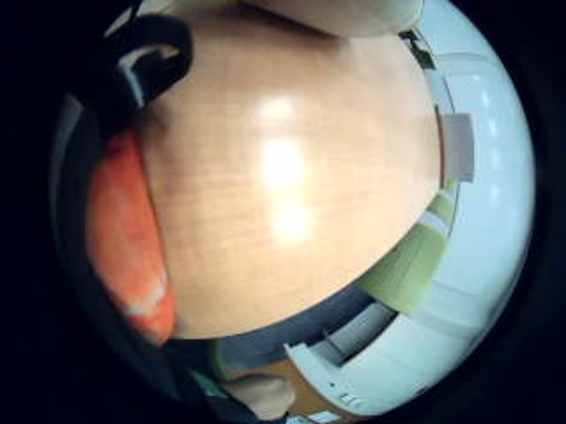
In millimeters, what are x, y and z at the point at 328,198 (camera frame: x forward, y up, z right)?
(53, 2, 16)

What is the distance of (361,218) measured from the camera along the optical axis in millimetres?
65

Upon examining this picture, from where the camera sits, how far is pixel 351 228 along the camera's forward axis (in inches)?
2.47

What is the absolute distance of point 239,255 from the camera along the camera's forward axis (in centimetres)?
4.2

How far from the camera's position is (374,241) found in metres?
0.077

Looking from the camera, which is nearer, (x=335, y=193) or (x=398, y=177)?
(x=335, y=193)

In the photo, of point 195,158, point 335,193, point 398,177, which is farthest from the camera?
point 398,177

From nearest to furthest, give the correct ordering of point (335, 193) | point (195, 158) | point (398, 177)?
point (195, 158) < point (335, 193) < point (398, 177)

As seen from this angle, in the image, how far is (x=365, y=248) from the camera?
0.073 metres

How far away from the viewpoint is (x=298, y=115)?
41 millimetres

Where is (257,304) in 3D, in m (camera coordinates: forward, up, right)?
(0.049, -0.045, -0.013)

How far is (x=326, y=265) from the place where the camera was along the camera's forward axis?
61 millimetres

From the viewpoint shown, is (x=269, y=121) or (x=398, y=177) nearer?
(x=269, y=121)

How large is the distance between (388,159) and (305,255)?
7.5cm

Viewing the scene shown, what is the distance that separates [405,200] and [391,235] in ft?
0.113

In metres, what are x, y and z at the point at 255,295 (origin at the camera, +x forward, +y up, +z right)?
(0.048, -0.039, -0.013)

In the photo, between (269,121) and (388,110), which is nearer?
(269,121)

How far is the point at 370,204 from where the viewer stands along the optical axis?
0.218 feet

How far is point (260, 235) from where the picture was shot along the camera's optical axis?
44 mm

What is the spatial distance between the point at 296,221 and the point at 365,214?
0.042 metres

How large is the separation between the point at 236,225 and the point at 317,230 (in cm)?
3.2

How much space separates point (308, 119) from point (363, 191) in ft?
0.143

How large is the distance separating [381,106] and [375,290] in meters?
0.743
